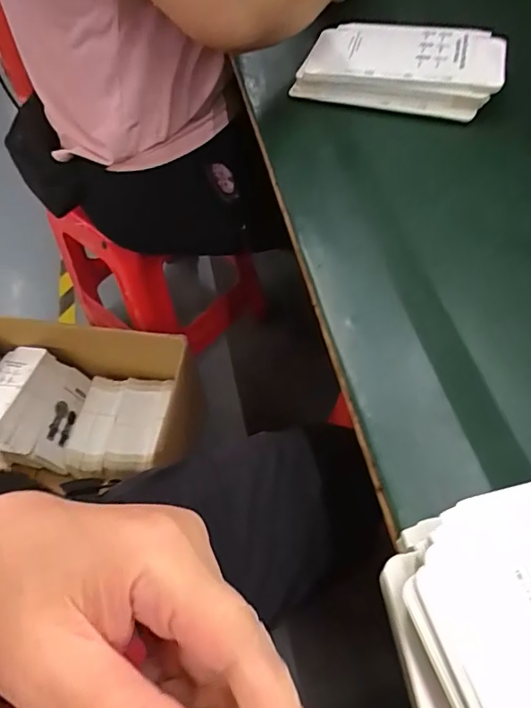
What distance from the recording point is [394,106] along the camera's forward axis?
52.4 cm

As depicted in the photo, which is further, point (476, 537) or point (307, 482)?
point (307, 482)

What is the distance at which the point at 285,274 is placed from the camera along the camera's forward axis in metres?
1.25

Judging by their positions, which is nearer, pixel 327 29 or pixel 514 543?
pixel 514 543

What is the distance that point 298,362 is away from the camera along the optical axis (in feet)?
4.78

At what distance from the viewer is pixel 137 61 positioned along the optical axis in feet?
2.06

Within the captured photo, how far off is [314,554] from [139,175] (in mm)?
552

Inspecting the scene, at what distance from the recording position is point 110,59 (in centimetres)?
63.0

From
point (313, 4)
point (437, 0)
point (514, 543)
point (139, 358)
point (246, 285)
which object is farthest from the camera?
point (246, 285)

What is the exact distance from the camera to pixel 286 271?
1.24 meters

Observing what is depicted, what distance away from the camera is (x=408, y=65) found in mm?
530

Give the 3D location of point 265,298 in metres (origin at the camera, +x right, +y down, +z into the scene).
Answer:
(-0.001, -0.141, 1.287)

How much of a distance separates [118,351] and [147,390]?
0.11 metres

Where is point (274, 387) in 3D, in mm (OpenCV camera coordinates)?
(28, 99, 1508)

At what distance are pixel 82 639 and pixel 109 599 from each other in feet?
0.04

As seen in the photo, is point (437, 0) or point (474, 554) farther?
point (437, 0)

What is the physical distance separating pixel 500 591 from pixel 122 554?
0.584 ft

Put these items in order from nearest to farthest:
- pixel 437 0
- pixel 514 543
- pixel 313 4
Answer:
pixel 514 543 < pixel 313 4 < pixel 437 0

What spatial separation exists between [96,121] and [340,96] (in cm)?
34.7

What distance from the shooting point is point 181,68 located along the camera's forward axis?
2.101 feet

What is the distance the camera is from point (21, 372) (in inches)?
41.02

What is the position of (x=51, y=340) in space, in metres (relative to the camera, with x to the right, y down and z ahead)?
(-0.439, -0.028, 1.045)

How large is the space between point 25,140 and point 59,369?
0.50 m
